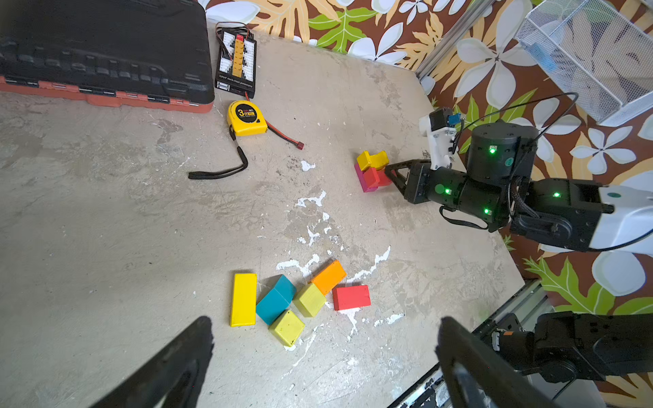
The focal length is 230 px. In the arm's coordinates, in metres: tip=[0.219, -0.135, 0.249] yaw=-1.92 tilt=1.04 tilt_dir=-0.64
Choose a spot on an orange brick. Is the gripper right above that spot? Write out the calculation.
Orange brick: at (334, 274)
Going straight down, the gripper lands at: (237, 337)
Offset right in the image ~ 0.128 m
Offset up in the image ~ 0.079 m
Image right, in the arm's axes = (cos(yaw), sin(yaw)) = (cos(-1.92), sin(-1.92)) = (-0.342, -0.940)
Image up, in the arm's axes = (-sin(yaw), cos(yaw)) = (0.940, -0.342)
Move = offset right * image right + offset up * image up = 0.128 * (-0.342, -0.940) + 0.079 * (0.940, -0.342) = (0.030, -0.147) m
Target = tip + move = (0.219, -0.135) + (0.030, -0.147) = (0.249, -0.282) m
Length of the move = sqrt(0.030**2 + (-0.147)**2) = 0.150 m
Lined up (within 0.02 m)? 0.150 >= 0.02, so no
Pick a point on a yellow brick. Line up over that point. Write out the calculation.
Yellow brick: at (243, 305)
Going straight down, the gripper lands at: (237, 337)
Offset right in the image ~ 0.000 m
Offset up in the image ~ 0.033 m
Image right, in the arm's axes = (cos(yaw), sin(yaw)) = (cos(-1.92), sin(-1.92)) = (-0.342, -0.940)
Image up, in the arm's axes = (-sin(yaw), cos(yaw)) = (0.940, -0.342)
Move = offset right * image right + offset up * image up = 0.000 * (-0.342, -0.940) + 0.033 * (0.940, -0.342) = (0.031, -0.011) m
Target = tip + move = (0.219, -0.135) + (0.031, -0.011) = (0.250, -0.146) m
Length of the move = sqrt(0.031**2 + (-0.011)**2) = 0.033 m
Lined up before the move (within 0.02 m)? 0.033 >= 0.02, so no
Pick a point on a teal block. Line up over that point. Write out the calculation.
Teal block: at (273, 305)
Going straight down, the gripper lands at: (237, 337)
Offset right in the image ~ 0.035 m
Offset up in the image ~ 0.034 m
Image right, in the arm's axes = (cos(yaw), sin(yaw)) = (cos(-1.92), sin(-1.92)) = (-0.342, -0.940)
Image up, in the arm's axes = (-sin(yaw), cos(yaw)) = (0.940, -0.342)
Move = offset right * image right + offset up * image up = 0.035 * (-0.342, -0.940) + 0.034 * (0.940, -0.342) = (0.020, -0.045) m
Target = tip + move = (0.219, -0.135) + (0.020, -0.045) = (0.239, -0.180) m
Length of the move = sqrt(0.020**2 + (-0.045)**2) = 0.049 m
Lined up before the move (within 0.02 m)? 0.049 >= 0.02, so no
